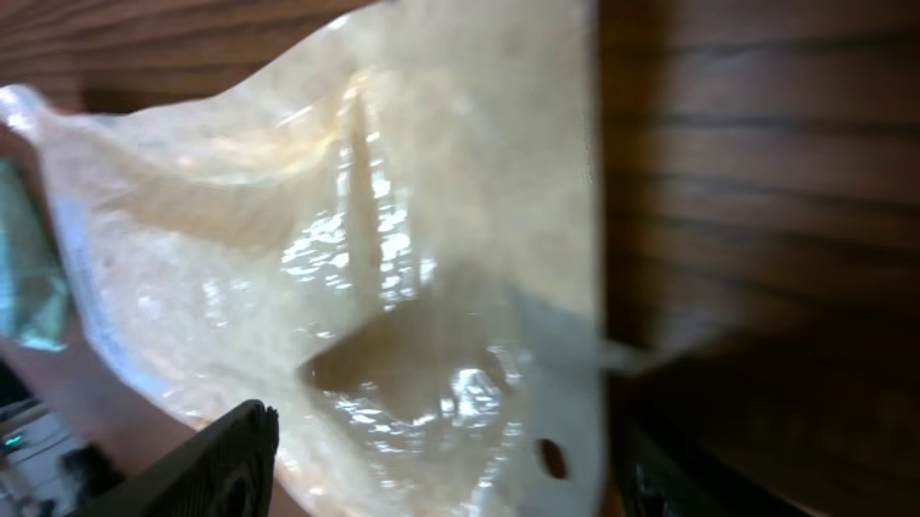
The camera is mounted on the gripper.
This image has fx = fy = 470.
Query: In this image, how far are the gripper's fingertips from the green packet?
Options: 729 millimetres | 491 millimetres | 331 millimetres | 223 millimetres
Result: 331 millimetres
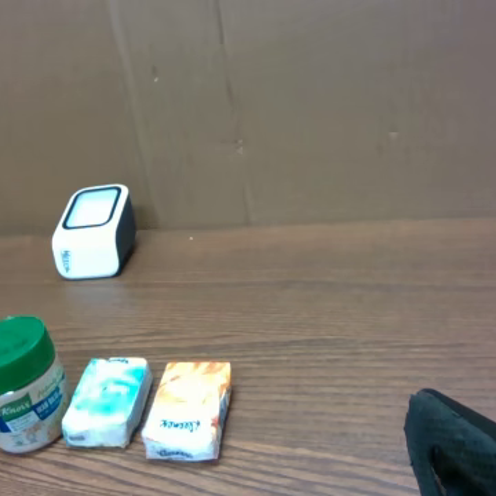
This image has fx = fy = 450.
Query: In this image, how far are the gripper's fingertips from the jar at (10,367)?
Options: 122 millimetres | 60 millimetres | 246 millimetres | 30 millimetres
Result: 246 millimetres
